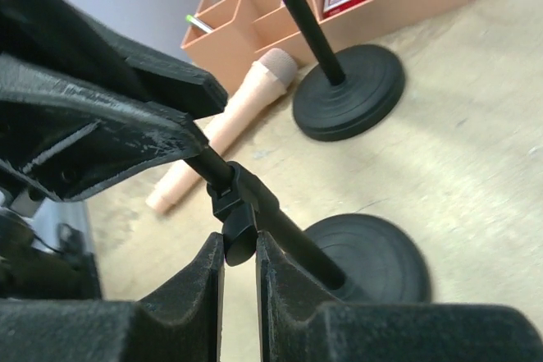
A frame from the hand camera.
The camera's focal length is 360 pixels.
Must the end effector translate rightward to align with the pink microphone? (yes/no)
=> Yes
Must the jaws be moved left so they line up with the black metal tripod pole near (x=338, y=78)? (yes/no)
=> No
